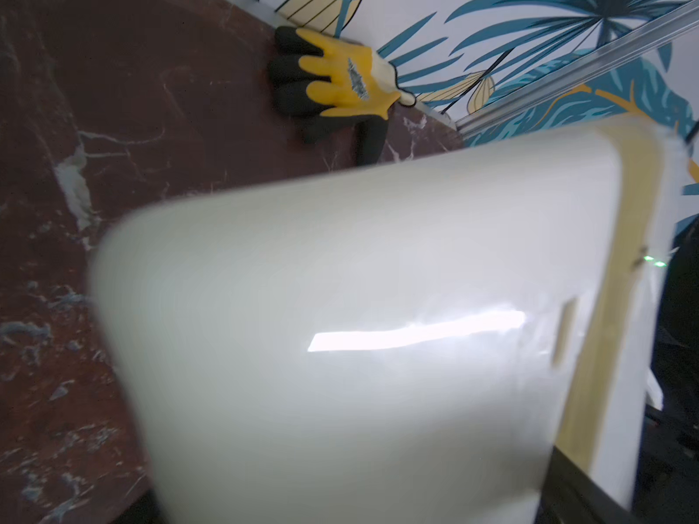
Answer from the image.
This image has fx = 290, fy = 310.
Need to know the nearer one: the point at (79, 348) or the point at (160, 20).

The point at (79, 348)

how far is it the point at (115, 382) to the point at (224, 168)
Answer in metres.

Approximately 0.146 meters

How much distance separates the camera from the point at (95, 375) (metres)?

Approximately 0.163 meters

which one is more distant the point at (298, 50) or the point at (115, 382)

The point at (298, 50)

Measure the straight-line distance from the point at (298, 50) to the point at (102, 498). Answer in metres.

Approximately 0.336 meters

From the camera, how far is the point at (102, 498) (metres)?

Approximately 0.157 meters

